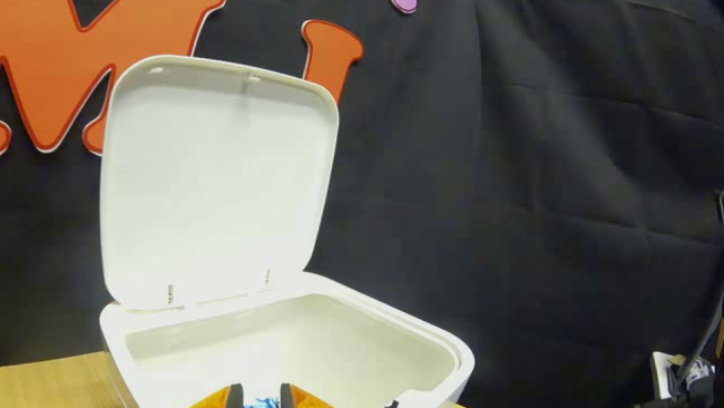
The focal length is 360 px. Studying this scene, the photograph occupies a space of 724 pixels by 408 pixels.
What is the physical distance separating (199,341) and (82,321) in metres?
0.312

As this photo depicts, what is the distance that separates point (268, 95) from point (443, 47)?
2.458ft

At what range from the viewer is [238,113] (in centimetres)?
24.9

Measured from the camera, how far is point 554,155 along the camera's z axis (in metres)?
0.764

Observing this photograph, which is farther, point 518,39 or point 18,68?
point 518,39

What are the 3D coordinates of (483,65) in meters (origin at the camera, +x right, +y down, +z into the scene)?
(0.359, -0.427, 0.880)

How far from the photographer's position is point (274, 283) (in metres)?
0.323

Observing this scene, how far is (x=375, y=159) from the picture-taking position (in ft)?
2.530

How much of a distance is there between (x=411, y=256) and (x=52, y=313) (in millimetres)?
752

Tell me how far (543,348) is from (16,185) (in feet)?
3.440

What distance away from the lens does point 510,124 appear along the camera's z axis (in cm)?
83.1

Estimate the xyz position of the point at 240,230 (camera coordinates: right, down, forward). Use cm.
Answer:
(-10.0, 2.4, 27.9)

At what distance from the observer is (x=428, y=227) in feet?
2.831

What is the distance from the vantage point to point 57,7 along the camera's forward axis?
9.25 inches

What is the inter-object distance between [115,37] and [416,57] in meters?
0.681

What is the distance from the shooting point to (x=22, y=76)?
233 millimetres

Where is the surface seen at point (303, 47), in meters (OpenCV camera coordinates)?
(-0.083, -0.314, 0.569)

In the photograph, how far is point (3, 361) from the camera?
10.38 inches

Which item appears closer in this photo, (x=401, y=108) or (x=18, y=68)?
(x=18, y=68)

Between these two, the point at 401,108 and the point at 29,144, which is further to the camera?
the point at 401,108

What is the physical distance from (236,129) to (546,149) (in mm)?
764
